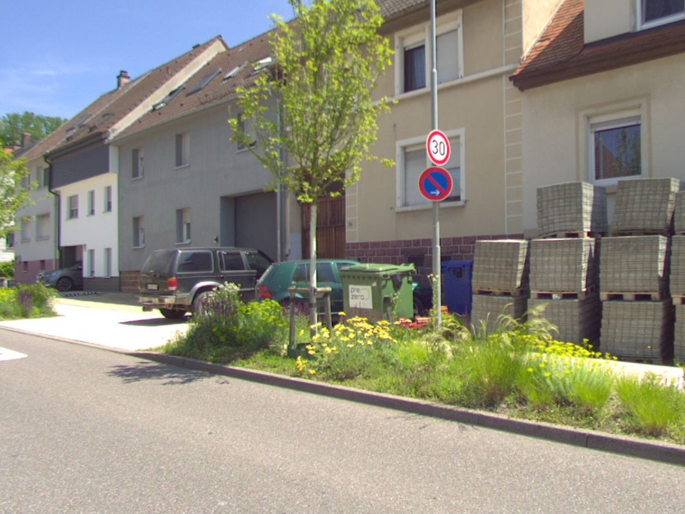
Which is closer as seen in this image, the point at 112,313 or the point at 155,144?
the point at 112,313

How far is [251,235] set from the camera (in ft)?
68.1

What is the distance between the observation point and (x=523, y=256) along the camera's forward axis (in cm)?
932

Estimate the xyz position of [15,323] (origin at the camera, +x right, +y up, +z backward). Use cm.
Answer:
(-859, -171, -1681)

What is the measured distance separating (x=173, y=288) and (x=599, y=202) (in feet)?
31.1

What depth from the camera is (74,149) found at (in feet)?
97.5

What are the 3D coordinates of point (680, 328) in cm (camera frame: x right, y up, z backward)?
(518, -106, -863)

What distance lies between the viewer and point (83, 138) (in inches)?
1201

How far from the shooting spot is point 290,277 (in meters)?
12.4

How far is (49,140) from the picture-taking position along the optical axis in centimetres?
3878

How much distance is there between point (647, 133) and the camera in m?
10.5

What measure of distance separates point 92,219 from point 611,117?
25.0m

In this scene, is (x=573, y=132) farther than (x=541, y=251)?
Yes

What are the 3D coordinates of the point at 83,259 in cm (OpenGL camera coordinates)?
(-1233, -7, -3011)

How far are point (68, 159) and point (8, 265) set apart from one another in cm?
1643

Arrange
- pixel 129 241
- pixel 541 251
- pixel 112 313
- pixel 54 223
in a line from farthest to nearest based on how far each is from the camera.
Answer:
pixel 54 223 > pixel 129 241 > pixel 112 313 > pixel 541 251

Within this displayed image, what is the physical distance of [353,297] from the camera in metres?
11.2

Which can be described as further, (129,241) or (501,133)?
(129,241)

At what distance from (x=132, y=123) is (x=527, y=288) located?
23.3 meters

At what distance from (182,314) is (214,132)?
26.0 ft

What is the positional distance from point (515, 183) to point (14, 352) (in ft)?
33.3

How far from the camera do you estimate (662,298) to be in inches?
332

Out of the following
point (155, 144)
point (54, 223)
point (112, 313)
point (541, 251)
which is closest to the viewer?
point (541, 251)
